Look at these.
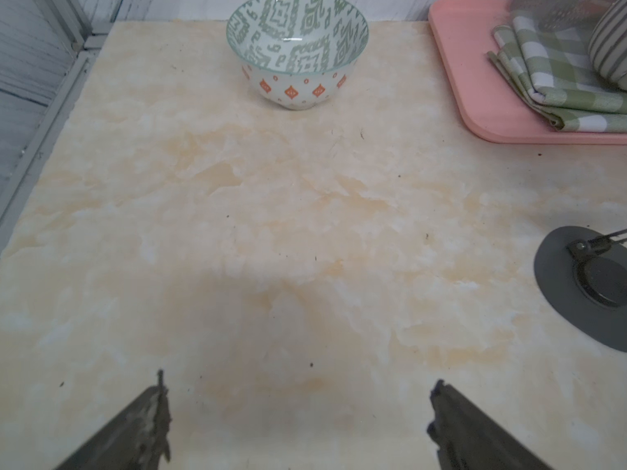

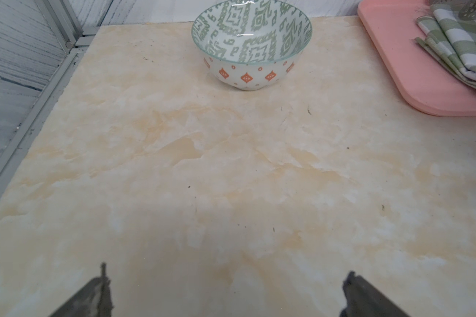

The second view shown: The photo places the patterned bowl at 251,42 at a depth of 13.0 inches.
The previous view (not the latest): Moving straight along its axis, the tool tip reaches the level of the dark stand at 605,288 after 3.7 inches.
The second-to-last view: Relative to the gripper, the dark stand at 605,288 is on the right.
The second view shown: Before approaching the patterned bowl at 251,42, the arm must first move 1.7 inches to the right and 2.2 inches up.
